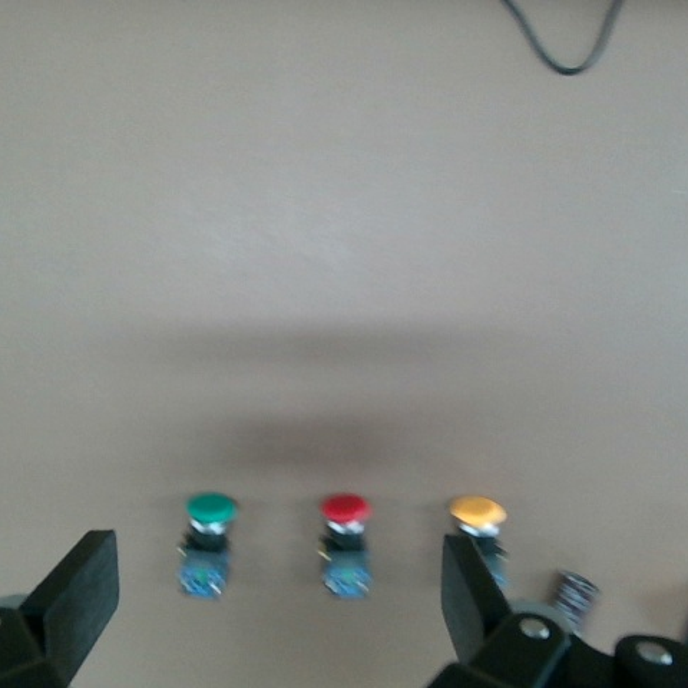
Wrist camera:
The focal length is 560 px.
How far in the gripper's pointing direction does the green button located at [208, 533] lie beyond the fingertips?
The green button located at [208, 533] lies ahead of the gripper tips, along the gripper axis, by 27.2 cm.

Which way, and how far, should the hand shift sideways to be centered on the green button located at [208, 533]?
To line the gripper up with the green button located at [208, 533], it needs to move 7.8 cm to the left.

